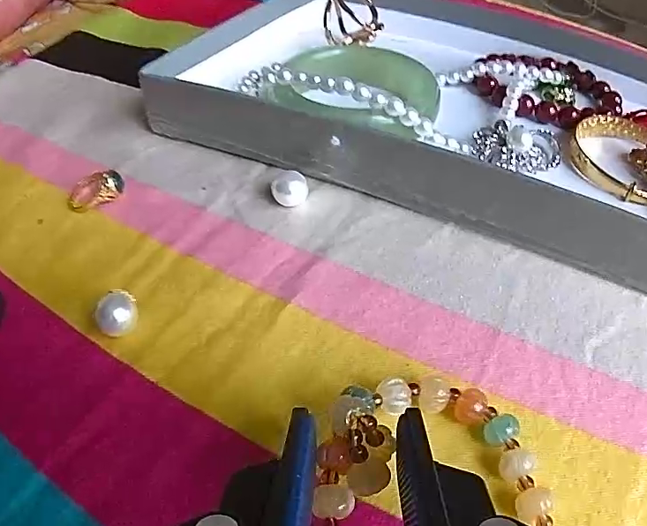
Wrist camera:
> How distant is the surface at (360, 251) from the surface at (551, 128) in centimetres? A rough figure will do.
13 cm.
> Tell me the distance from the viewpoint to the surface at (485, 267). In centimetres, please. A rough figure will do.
18 cm.
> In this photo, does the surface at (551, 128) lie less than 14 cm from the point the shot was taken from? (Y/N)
N.
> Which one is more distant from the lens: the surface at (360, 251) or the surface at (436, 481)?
The surface at (360, 251).
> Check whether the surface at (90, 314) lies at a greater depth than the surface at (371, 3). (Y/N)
N.
